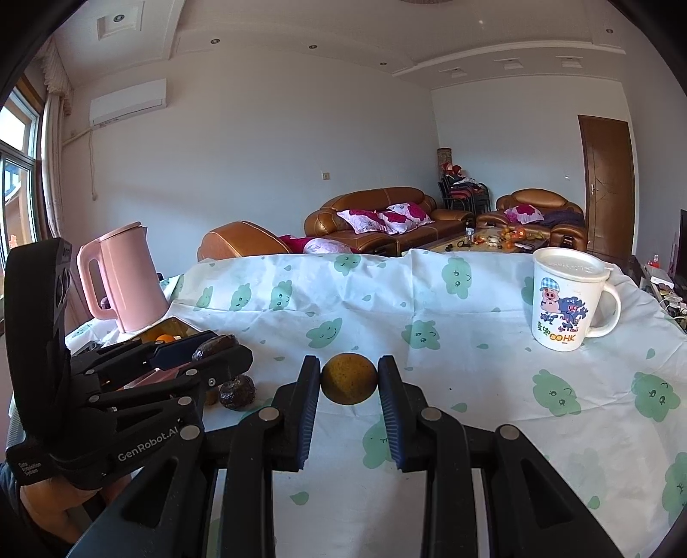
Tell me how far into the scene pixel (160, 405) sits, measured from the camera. 9.0 centimeters
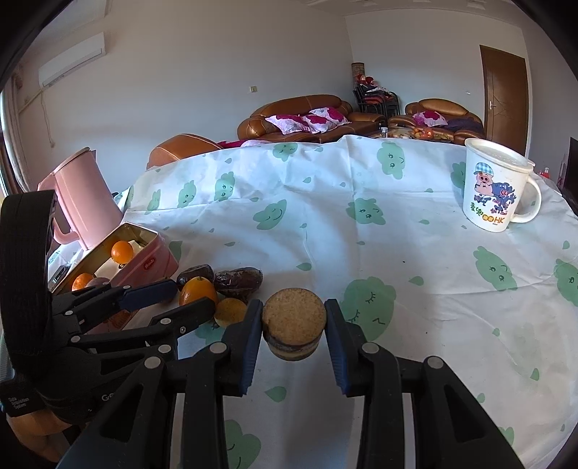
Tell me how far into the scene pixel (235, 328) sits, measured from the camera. 9.2 centimeters
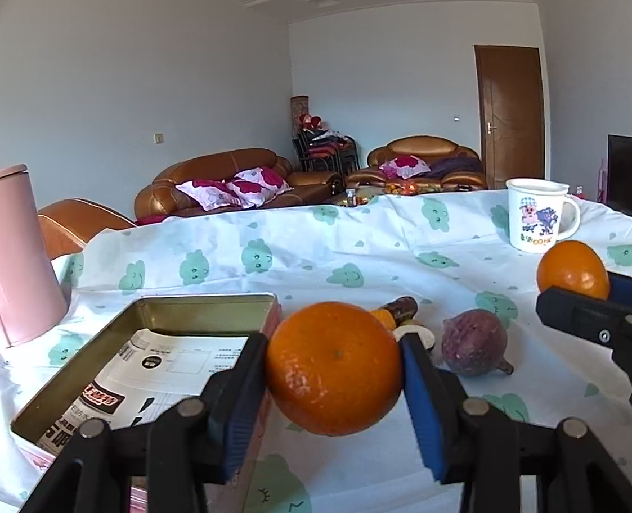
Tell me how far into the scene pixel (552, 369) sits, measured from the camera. 20.8 centimeters
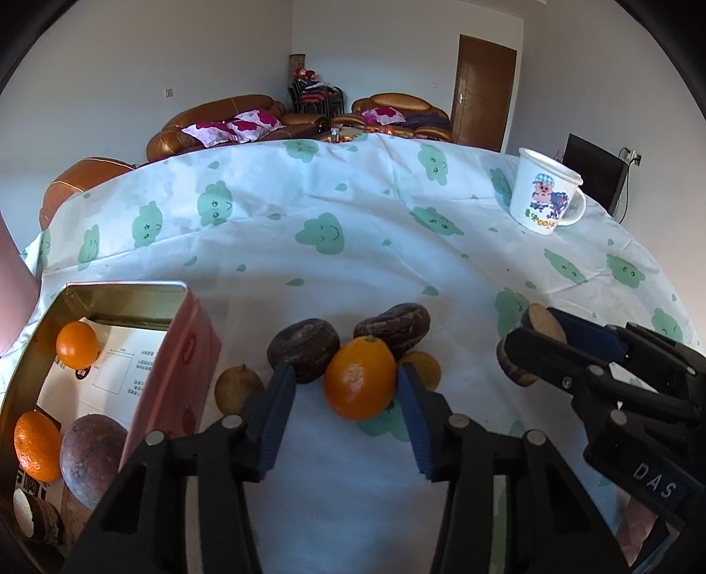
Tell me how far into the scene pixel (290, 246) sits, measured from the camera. 23.5 centimeters
